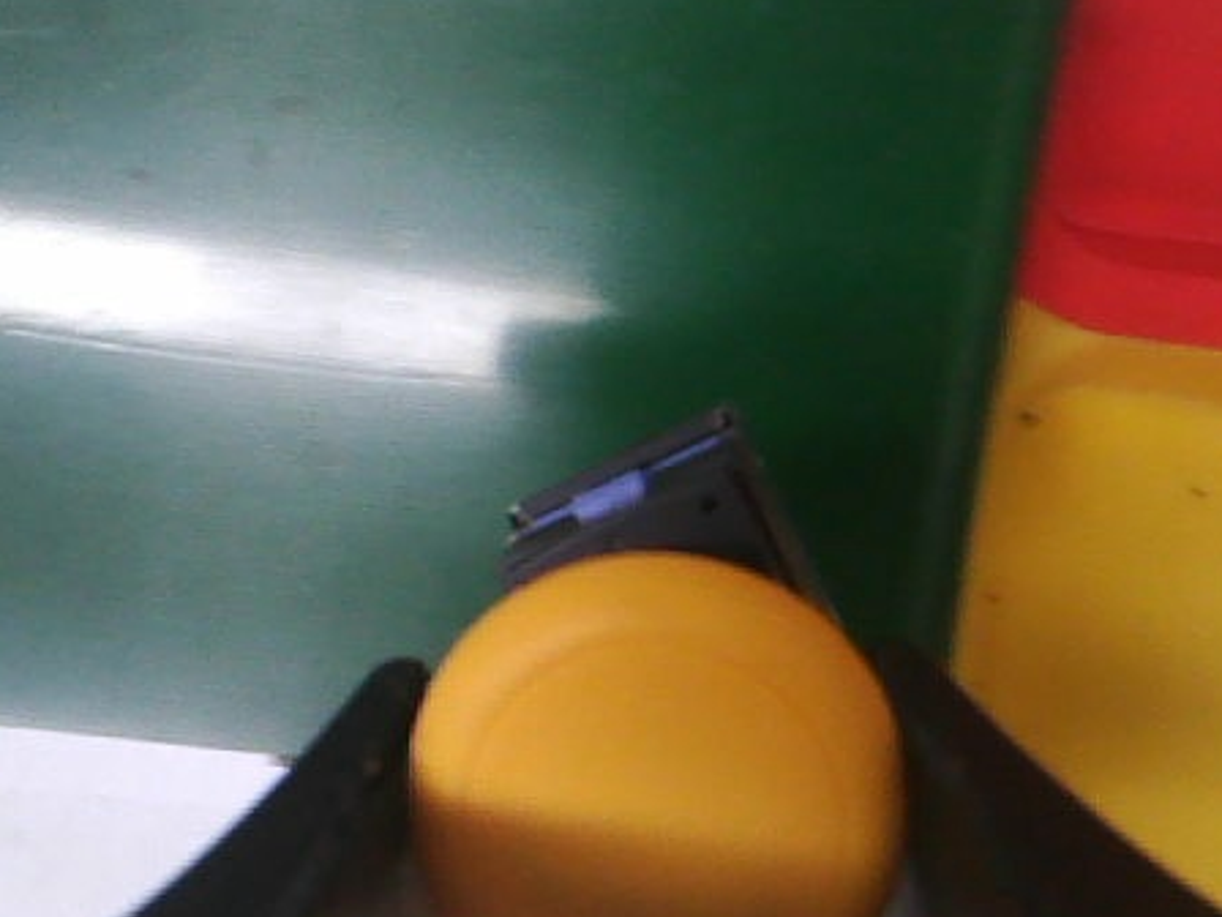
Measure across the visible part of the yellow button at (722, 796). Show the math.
Real size ~ 3.5 cm
Endpoints: (415, 796), (901, 796)
Size in pixels = 901 - 415 = 486 px
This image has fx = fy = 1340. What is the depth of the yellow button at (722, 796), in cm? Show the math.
Distance = focal length * real size / size in pixels = 1340 * 3.5 / 486 = 9.7 cm
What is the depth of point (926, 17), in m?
0.219
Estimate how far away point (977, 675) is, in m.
0.289
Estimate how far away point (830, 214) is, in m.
0.220
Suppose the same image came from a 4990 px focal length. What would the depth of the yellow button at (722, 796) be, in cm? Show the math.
Distance = focal length * real size / size in pixels = 4990 * 3.5 / 486 = 35.9 cm
